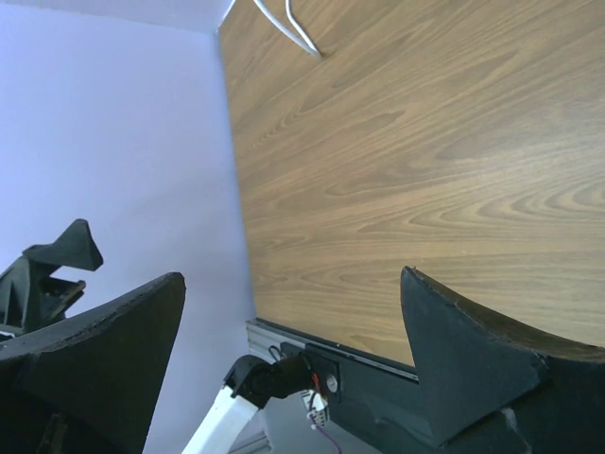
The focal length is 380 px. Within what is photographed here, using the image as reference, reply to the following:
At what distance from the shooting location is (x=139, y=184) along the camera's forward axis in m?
0.836

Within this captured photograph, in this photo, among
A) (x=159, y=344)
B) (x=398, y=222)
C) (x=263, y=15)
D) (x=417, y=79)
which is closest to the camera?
(x=159, y=344)

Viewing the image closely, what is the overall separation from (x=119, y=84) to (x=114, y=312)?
881 mm

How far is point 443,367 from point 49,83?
926 millimetres

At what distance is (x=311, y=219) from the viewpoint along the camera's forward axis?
2.073 ft

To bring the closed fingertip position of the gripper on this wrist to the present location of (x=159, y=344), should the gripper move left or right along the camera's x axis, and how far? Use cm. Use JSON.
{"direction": "left", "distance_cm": 4.3}

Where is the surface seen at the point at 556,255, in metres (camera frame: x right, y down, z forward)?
(0.213, 0.022, 0.312)

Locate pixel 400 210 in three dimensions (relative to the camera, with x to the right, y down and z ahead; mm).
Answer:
(117, -24, 458)

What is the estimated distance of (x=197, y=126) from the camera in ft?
2.974

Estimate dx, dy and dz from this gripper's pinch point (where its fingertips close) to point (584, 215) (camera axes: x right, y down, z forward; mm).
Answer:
(226, -31, 142)

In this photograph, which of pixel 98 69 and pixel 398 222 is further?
pixel 98 69

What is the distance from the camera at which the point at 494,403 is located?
75mm

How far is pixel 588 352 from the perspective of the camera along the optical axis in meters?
0.067

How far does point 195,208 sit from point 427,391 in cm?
84.1

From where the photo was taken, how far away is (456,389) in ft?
0.308

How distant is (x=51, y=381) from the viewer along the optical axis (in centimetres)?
7.1

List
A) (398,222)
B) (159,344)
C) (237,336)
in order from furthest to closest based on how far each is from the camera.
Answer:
(237,336) → (398,222) → (159,344)

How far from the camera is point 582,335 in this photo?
301 millimetres

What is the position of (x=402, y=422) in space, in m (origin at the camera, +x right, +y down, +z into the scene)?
(0.129, 0.254, 0.490)

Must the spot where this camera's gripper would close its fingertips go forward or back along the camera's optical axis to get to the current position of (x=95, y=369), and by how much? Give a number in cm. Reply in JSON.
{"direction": "back", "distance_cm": 6.4}

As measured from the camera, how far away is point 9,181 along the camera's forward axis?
718 millimetres

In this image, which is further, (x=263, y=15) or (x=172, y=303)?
(x=263, y=15)

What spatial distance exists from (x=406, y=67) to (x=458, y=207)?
0.564ft

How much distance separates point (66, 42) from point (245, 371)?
2.499ft

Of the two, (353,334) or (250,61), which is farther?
(250,61)

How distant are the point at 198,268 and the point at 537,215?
0.738 meters

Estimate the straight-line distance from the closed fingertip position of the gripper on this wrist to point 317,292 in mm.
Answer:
502
